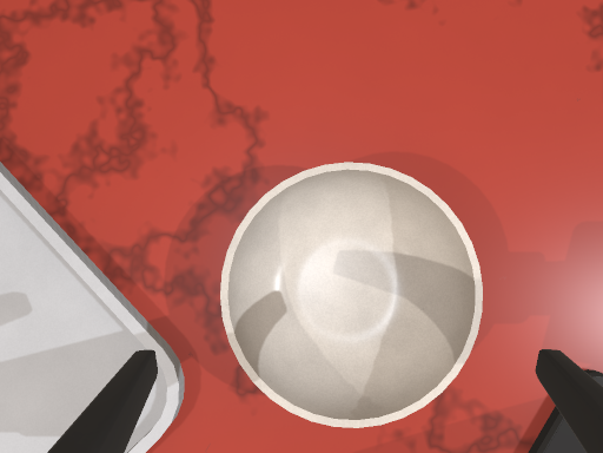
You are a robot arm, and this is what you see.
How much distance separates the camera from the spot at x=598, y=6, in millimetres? 228
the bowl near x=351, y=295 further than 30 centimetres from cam no
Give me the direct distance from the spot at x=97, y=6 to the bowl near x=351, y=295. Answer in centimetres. 18
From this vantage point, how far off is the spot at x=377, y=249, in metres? 0.21
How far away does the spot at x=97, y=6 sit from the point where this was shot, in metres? 0.22
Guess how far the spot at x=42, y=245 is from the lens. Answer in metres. 0.21
